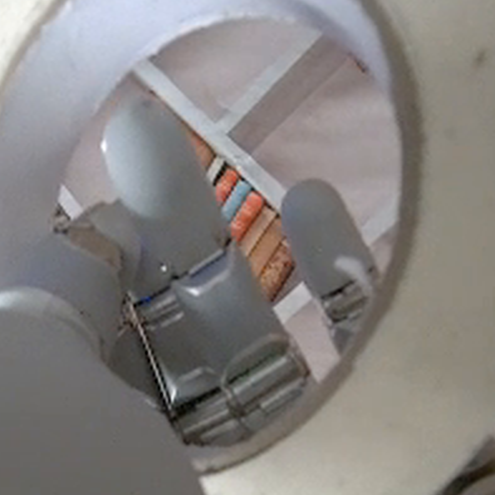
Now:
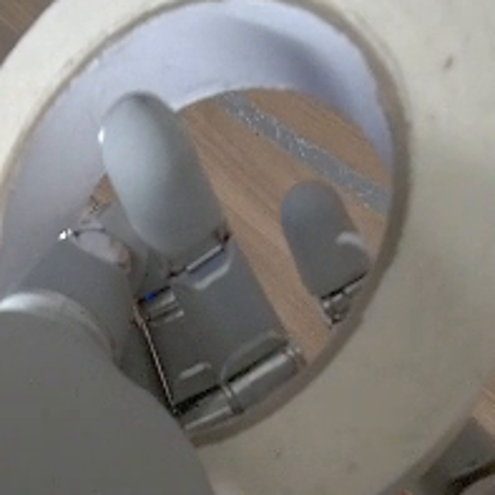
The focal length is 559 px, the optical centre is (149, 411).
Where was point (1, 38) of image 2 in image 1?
out of view
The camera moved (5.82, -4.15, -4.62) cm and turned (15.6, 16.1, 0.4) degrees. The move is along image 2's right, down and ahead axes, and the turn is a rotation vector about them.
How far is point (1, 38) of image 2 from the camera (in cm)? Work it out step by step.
Match in image 1: out of view, so can't triangulate
Depth by eye ≈ 68.9 cm
